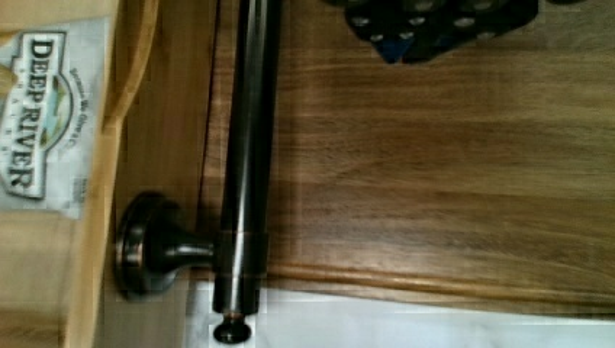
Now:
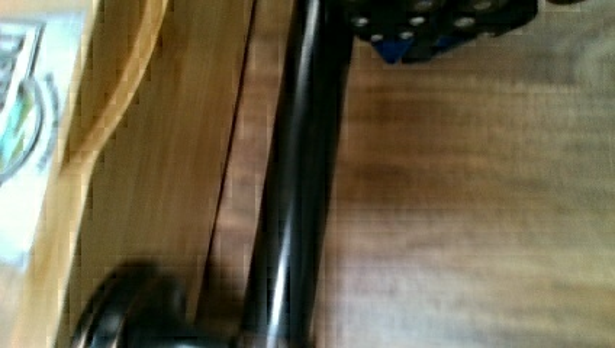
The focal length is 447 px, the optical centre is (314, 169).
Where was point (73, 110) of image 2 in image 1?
[106, 95]
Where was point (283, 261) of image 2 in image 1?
[245, 181]
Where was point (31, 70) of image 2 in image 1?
[60, 67]
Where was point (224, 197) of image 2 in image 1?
[206, 155]
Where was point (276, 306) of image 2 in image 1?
[241, 211]
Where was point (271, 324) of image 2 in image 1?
[239, 223]
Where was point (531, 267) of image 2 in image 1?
[421, 188]
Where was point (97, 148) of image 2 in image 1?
[122, 115]
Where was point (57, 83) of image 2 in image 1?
[80, 76]
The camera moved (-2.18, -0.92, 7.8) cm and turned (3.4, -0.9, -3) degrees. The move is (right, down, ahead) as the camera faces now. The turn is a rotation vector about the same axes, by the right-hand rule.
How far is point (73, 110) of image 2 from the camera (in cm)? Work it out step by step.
Match in image 1: (106, 95)
Lens distortion: small
Without the rotation = (106, 95) rotated by (-3.4, 0.9, 3) degrees = (120, 112)
Parallax in x = 120 - 73 = 47 px
Pixels from centre = 120 - 314 = -194 px
Depth = (focal length * move right - pixels from centre * move ahead) / parallax = (447 * (-2.18) - (-194) * 7.8) / 47 = (-974.46 - (-1513.2)) / 47 = 538.74 / 47 = 11.5 cm
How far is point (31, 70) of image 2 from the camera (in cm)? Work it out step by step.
Match in image 1: (60, 67)
Lens distortion: small
Without the rotation = (60, 67) rotated by (-3.4, 0.9, 3) degrees = (77, 83)
Parallax in x = 77 - 31 = 46 px
Pixels from centre = 77 - 314 = -237 px
Depth = (focal length * move right - pixels from centre * move ahead) / parallax = (447 * (-2.18) - (-237) * 7.8) / 46 = (-974.46 - (-1848.6)) / 46 = 874.14 / 46 = 19.0 cm
